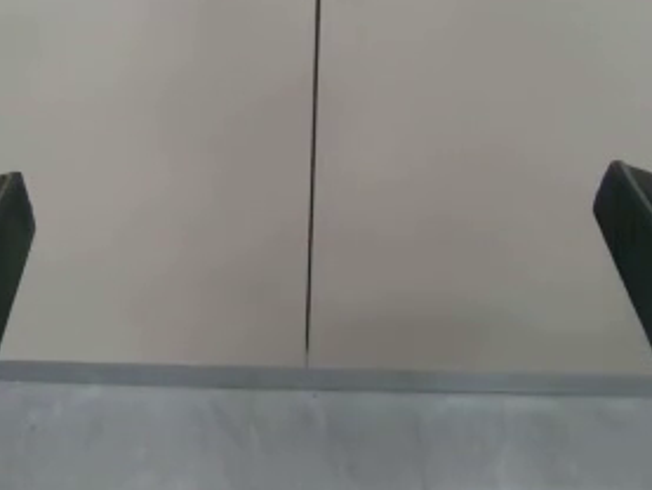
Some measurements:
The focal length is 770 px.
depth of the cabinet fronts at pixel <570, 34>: 491 mm
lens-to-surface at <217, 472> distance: 776 mm
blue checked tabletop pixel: not in frame
